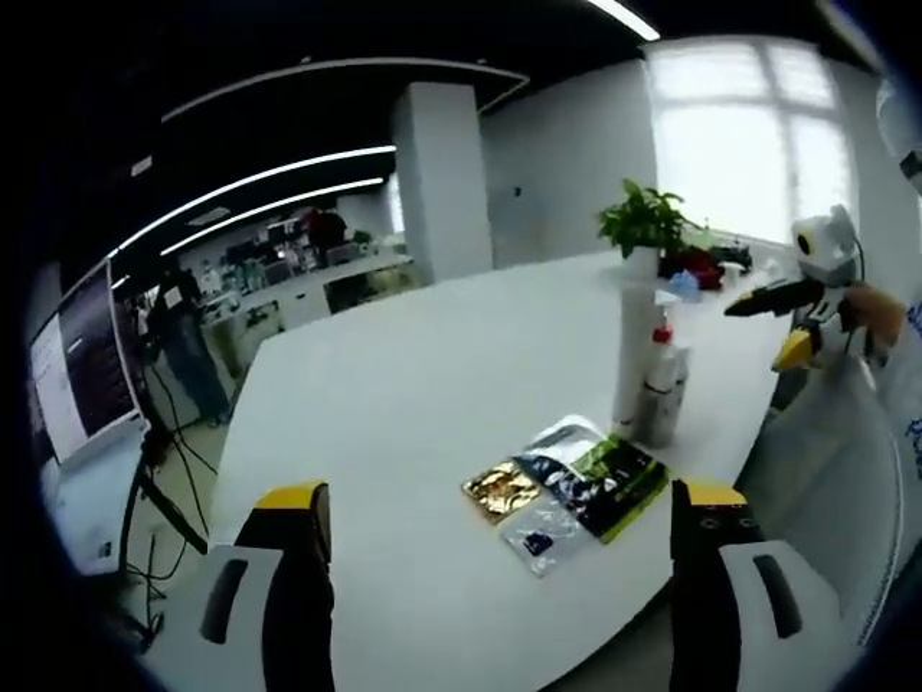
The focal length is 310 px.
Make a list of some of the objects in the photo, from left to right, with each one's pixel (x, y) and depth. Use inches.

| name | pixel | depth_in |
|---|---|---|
| gold foil packet | [503, 489] | 11.6 |
| clear plastic packet | [543, 534] | 9.5 |
| green potted plant | [646, 227] | 33.3 |
| red object | [661, 335] | 11.6 |
| blue crumpled object | [685, 284] | 30.2 |

